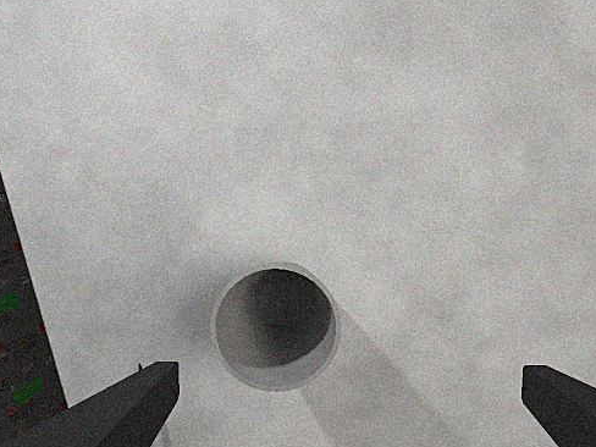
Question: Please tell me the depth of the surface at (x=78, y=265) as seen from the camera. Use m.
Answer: Relative to the camera, the surface at (x=78, y=265) sits at a depth of 0.357 m.

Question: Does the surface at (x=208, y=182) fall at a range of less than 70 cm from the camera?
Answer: yes

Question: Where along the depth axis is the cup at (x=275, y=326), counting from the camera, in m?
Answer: Seen from the camera, the cup at (x=275, y=326) lies at a depth of 0.348 m.

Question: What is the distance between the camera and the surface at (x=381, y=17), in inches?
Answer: In this image, the depth of the surface at (x=381, y=17) is roughly 13.4 in.

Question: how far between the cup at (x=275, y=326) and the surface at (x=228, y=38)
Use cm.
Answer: The distance from the cup at (x=275, y=326) to the surface at (x=228, y=38) is 21.0 cm.

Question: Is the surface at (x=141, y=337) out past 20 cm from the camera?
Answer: yes

